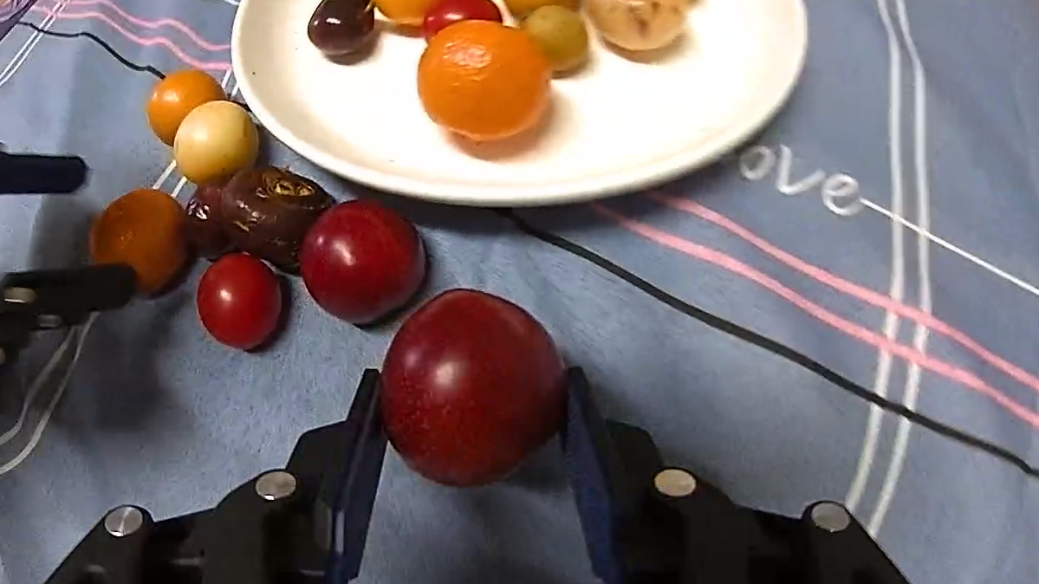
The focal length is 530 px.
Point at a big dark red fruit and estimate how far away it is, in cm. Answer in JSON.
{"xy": [471, 385], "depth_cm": 9.6}
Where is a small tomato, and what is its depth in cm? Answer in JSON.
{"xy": [239, 300], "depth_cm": 16.1}
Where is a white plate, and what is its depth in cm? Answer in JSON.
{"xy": [658, 133], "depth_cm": 18.5}
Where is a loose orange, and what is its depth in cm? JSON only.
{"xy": [138, 237], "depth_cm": 17.2}
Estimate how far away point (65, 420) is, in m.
0.17
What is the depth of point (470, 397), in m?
0.10
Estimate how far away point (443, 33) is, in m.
0.17
